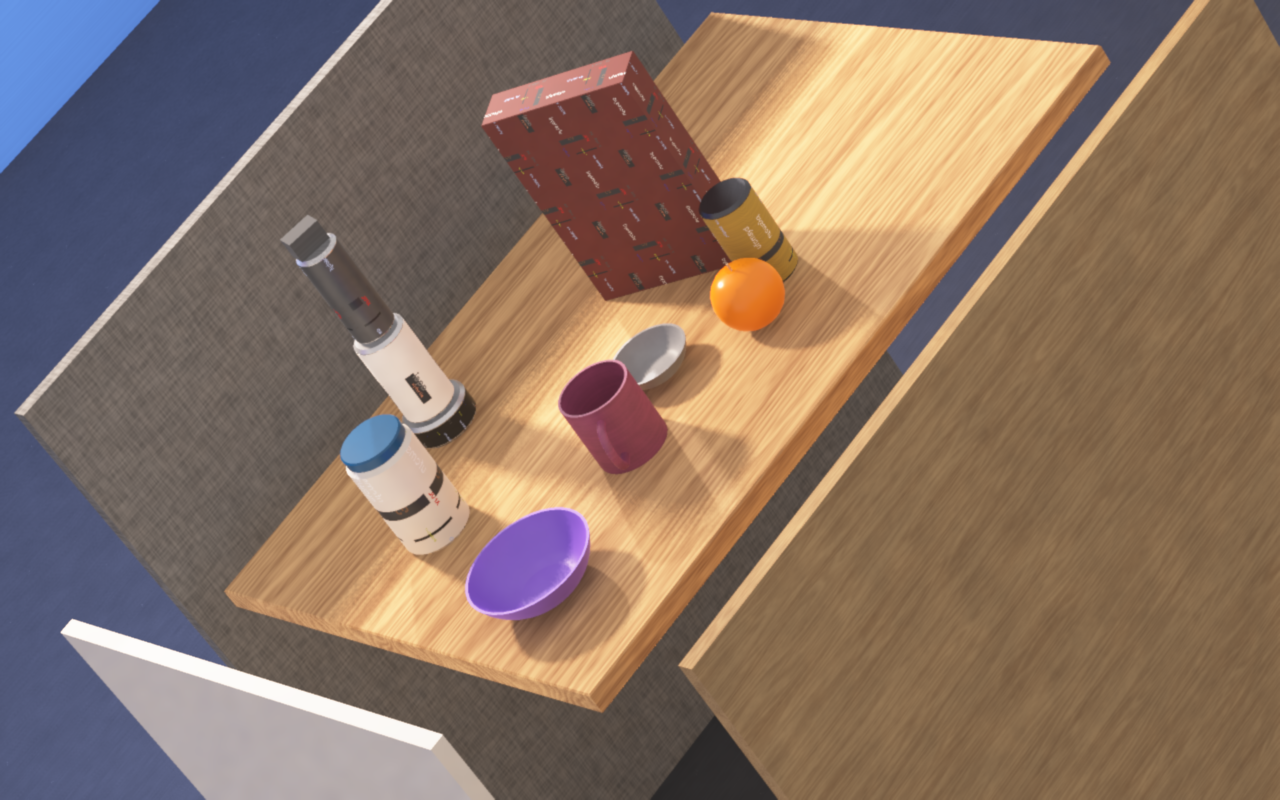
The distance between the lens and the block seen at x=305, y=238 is 14.8 feet.
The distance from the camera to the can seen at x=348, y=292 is 14.9 feet.
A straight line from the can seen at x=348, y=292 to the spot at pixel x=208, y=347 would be 1.0 feet long.
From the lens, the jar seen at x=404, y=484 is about 14.6 feet away.
